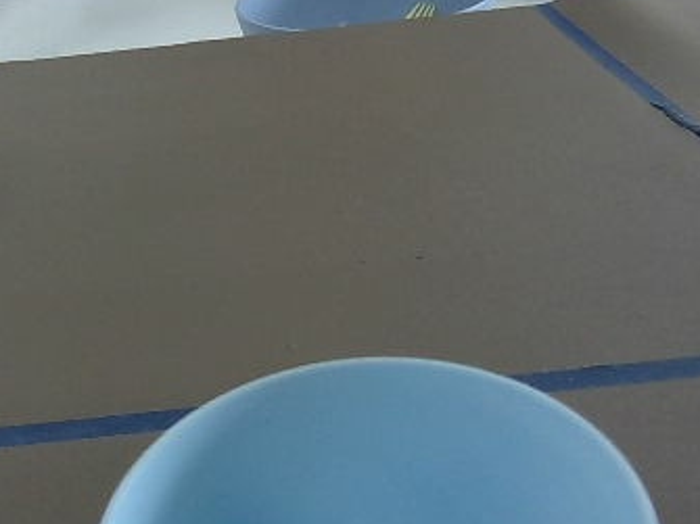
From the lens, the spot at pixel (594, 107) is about 49 cm away.
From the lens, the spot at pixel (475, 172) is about 44 cm away.
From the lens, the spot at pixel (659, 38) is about 58 cm away.
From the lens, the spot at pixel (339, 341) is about 33 cm away.
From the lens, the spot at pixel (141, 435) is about 29 cm away.
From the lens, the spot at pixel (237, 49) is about 62 cm away.
